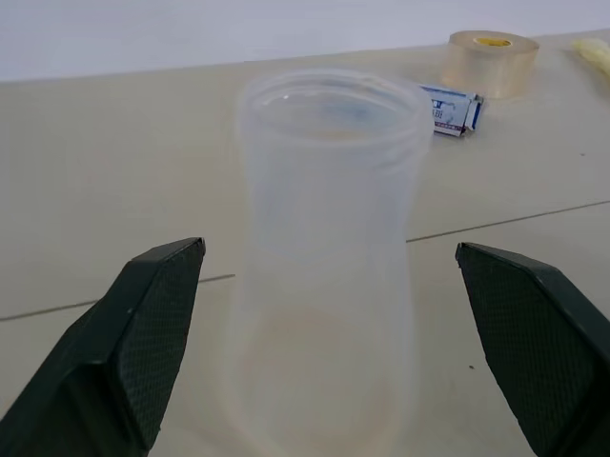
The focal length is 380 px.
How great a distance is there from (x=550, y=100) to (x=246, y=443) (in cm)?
46.4

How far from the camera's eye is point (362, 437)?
140mm

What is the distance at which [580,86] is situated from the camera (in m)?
0.447

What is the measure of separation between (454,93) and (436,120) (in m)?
0.028

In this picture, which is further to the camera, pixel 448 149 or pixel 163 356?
pixel 448 149

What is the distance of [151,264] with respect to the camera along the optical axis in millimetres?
73

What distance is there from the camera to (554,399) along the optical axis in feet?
0.209

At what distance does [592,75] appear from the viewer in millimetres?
473

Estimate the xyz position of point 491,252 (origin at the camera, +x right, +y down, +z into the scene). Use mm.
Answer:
(43, 6, 87)

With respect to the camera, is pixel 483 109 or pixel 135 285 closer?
pixel 135 285

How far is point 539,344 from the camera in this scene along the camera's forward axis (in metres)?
0.067

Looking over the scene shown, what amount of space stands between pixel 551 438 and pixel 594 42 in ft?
2.184

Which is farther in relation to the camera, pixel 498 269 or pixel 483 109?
pixel 483 109

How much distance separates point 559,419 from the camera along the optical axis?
6.3cm

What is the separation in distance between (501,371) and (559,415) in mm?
16

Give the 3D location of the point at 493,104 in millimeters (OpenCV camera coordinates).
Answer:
(206, -138, 410)

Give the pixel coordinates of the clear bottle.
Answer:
(329, 258)

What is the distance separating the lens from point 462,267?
0.331 ft
